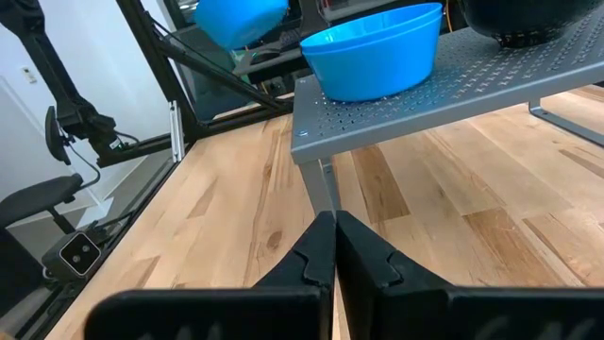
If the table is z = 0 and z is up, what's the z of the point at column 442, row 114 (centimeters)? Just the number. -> 13.2
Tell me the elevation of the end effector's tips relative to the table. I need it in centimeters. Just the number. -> 15.3
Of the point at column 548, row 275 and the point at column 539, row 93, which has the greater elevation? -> point at column 539, row 93
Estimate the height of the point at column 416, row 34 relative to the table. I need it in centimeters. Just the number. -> 18.0
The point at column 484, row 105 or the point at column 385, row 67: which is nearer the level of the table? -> point at column 484, row 105
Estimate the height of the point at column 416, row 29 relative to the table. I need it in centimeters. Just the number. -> 18.3
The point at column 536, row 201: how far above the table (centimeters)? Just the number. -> 0.0
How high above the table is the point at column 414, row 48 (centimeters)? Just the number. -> 17.0
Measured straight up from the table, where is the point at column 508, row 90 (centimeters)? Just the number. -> 13.6
